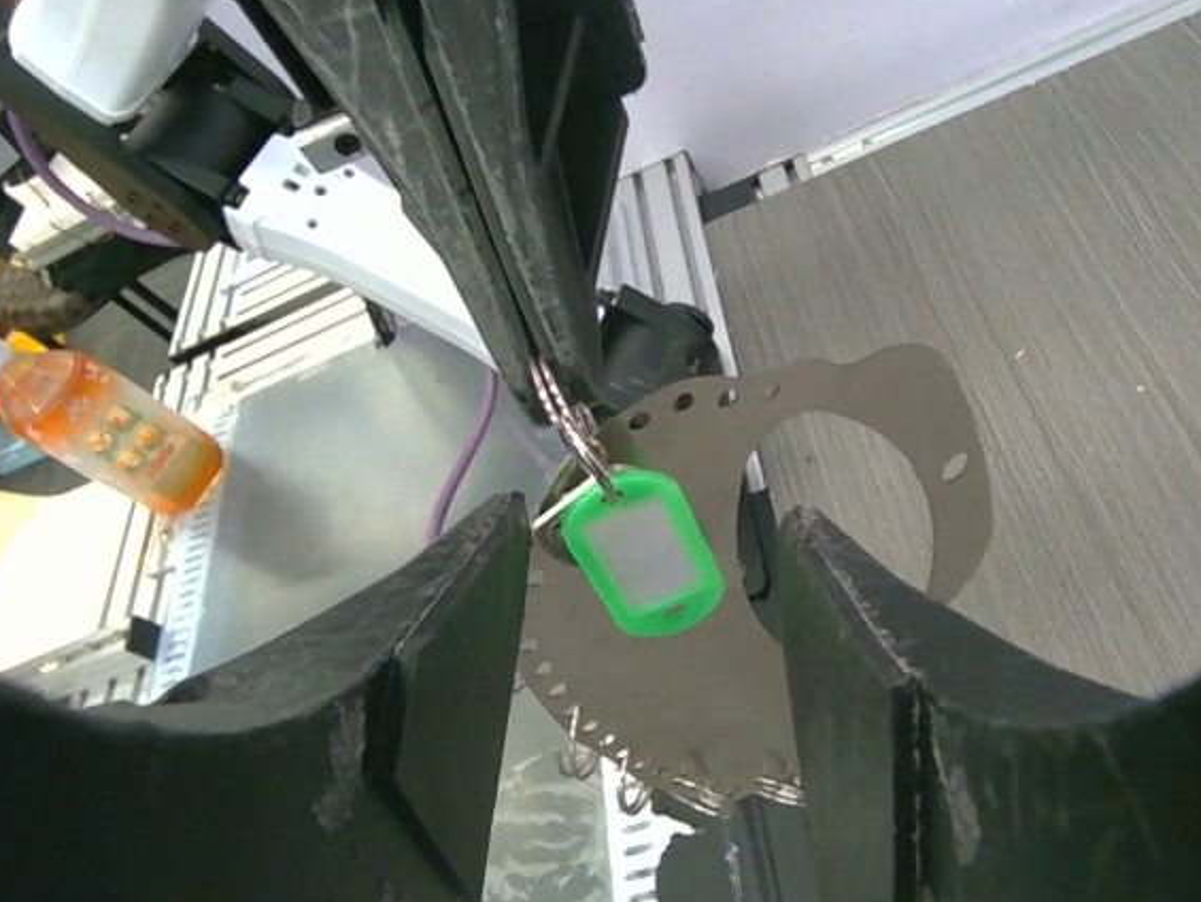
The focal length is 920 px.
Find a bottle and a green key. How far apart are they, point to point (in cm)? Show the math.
Bottle: pixel (79, 411), depth ≈ 68.9 cm
Green key: pixel (636, 543), depth ≈ 16.1 cm
Gap across the image ≈ 43.9 cm
Depth gap = 68.9 − 16.1 = 52.8 cm
Total distance = √(gap across the image² + depth gap²) = √(43.9² + 52.8²) = 68.7 cm
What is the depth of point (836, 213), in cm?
67.2
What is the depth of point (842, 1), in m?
0.692
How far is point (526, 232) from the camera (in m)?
0.144
